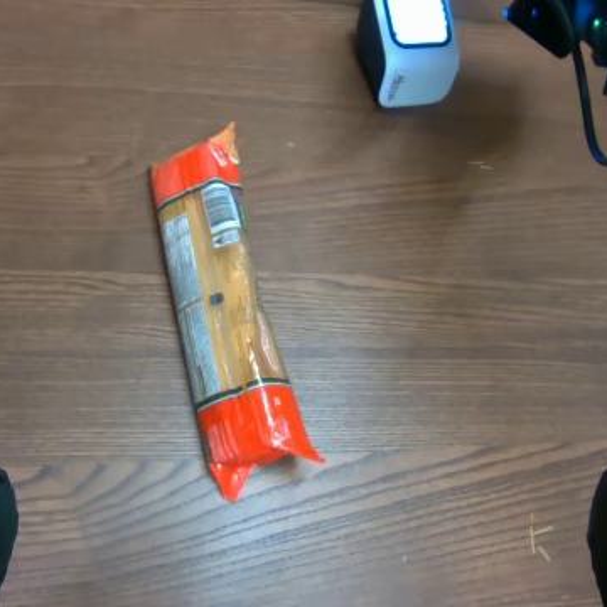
**How far to the side of the end effector does the barcode seen at <221, 213> lie? Give it in centimetres.**
Left: 5.9 centimeters

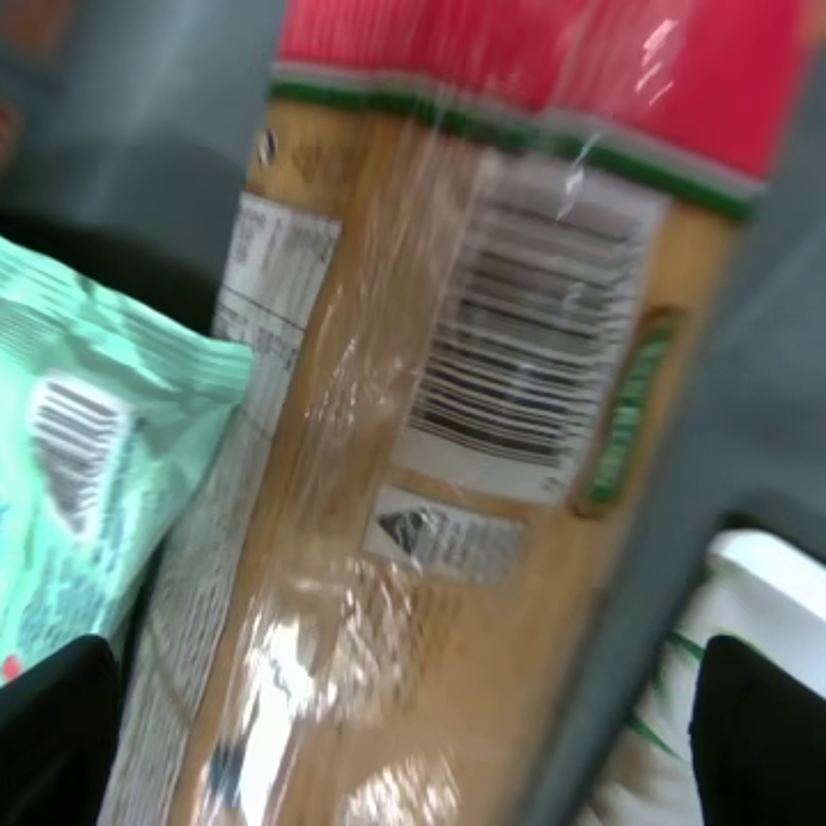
**How far to the side of the end effector does the teal packet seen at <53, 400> lie? Give it in centimetres.**
Left: 5.6 centimeters

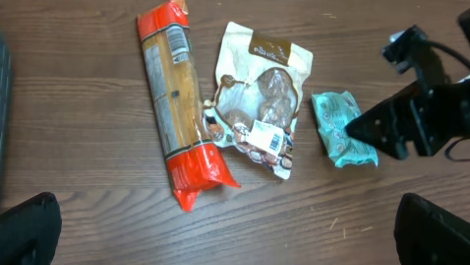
**How far to the side of the end effector does the orange-ended long packet seen at <196, 164> lie? Give it in centimetres.**
Left: 3.2 centimeters

